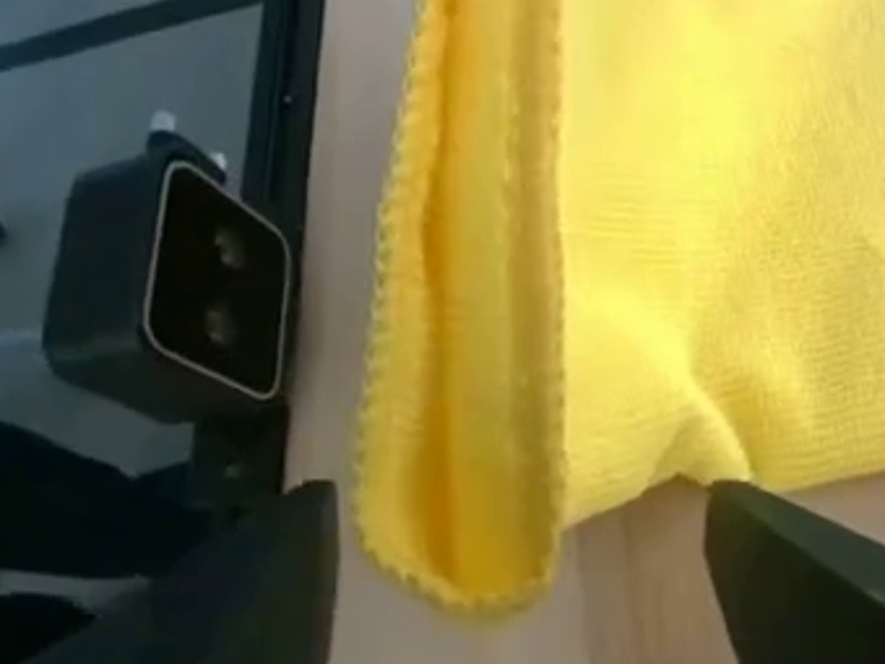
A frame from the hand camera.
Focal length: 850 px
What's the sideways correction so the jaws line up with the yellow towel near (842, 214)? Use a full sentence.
With respect to the gripper tips, the lateral displacement of the yellow towel near (842, 214) is 67 mm to the right.
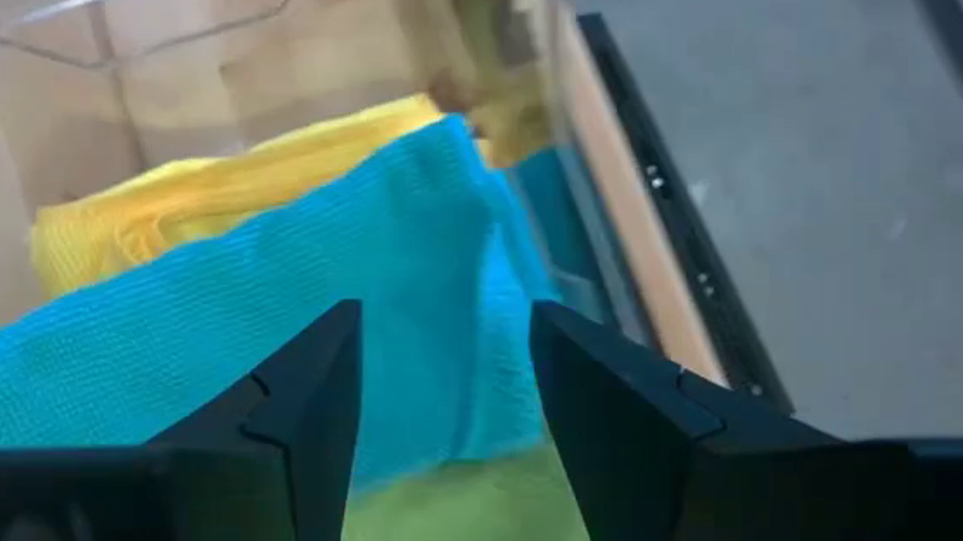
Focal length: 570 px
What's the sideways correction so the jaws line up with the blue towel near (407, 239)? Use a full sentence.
With respect to the gripper tips, the lateral displacement of the blue towel near (407, 239) is 11 mm to the left.
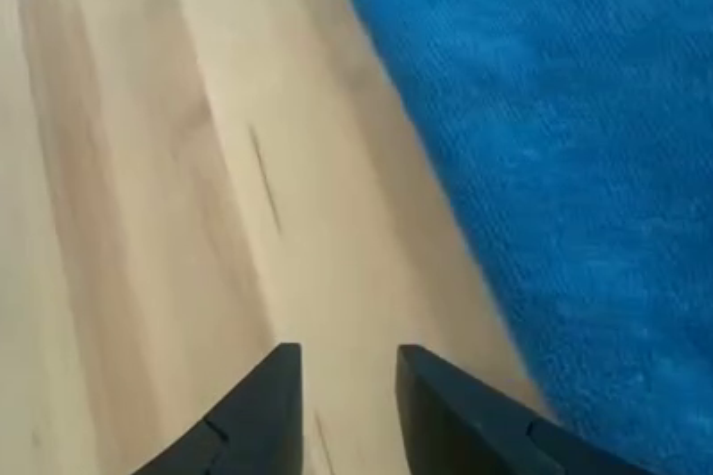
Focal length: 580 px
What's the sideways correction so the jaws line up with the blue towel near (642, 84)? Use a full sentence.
With respect to the gripper tips, the lateral displacement of the blue towel near (642, 84) is 64 mm to the right.
